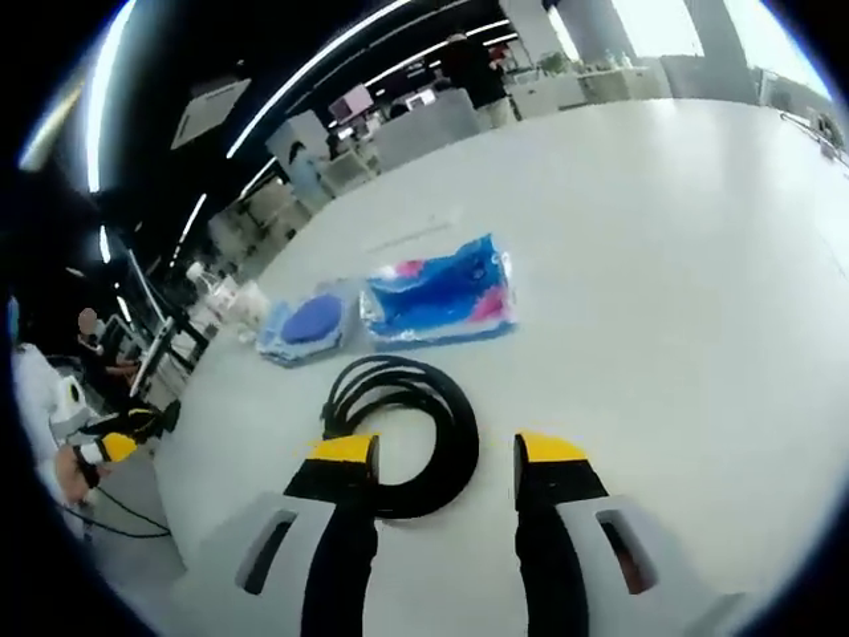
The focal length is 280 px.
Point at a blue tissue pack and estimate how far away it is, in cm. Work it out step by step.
Pixel: (455, 297)
Edges: (364, 325), (509, 279)
Span in the image = sqrt((509 - 364)^2 + (325 - 279)^2) = 152 px
Physical span ≈ 13.2 cm
Depth = focal length * physical span / span in the image = 280 * 13.2 / 152 = 24.3 cm
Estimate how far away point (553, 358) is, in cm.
16.2
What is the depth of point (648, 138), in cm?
30.7
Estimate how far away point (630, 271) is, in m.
0.174
